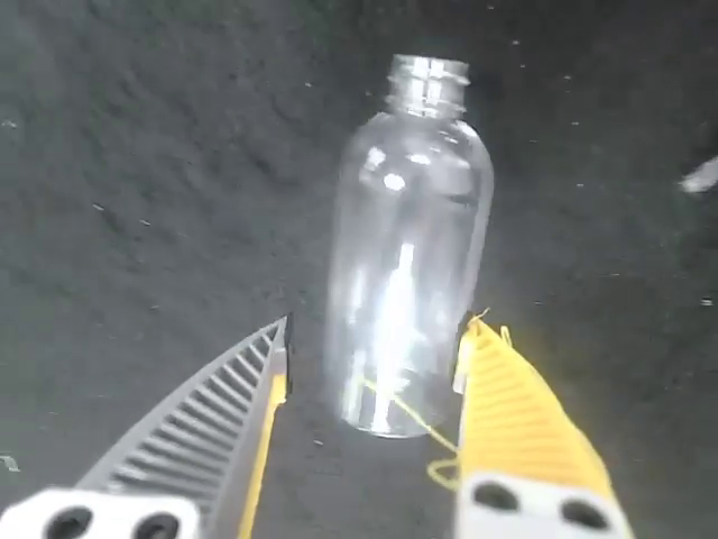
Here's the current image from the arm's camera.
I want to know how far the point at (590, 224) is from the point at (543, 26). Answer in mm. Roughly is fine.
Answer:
62 millimeters
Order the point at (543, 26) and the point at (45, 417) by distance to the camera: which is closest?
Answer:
the point at (543, 26)
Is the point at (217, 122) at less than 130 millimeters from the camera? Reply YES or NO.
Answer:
NO
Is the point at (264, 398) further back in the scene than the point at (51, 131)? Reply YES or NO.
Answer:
NO
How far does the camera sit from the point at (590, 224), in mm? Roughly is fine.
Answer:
164 millimeters
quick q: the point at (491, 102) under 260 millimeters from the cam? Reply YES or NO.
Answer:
YES
